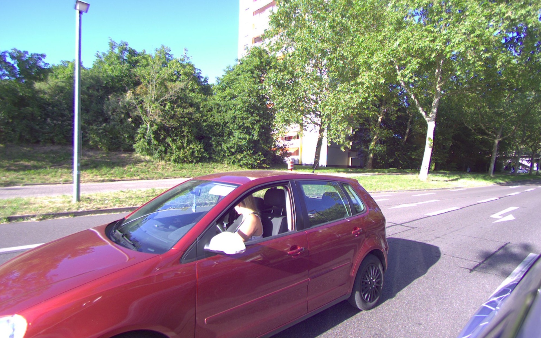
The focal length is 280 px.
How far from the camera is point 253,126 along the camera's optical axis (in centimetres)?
2279

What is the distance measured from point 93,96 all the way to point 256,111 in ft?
40.3

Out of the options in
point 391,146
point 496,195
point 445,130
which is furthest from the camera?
point 445,130

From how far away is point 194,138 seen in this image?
21068mm

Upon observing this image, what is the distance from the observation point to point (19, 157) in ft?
51.3

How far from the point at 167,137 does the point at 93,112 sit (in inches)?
213

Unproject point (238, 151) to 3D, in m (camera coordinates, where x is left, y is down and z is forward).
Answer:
(2.29, -1.12, 22.27)

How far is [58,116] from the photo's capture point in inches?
708

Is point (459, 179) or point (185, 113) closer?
point (185, 113)

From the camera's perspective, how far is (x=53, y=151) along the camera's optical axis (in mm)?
16905

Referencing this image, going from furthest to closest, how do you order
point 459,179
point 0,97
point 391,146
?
point 391,146 → point 459,179 → point 0,97

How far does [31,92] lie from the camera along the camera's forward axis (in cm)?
1652

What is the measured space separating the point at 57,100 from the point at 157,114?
6.86 m

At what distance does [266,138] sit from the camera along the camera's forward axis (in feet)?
80.2

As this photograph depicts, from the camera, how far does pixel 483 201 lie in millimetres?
12622

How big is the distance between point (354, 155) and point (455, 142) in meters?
17.6

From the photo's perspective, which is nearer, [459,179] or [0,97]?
[0,97]

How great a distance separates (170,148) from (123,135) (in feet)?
10.6

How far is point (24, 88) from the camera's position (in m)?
16.3

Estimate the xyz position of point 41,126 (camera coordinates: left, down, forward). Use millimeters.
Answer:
(14004, -2379, 17402)

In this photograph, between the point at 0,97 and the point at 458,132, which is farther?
the point at 458,132

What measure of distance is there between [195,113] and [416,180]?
17.3 m

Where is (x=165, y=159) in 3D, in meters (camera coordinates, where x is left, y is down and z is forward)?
(7.04, -0.43, 19.36)
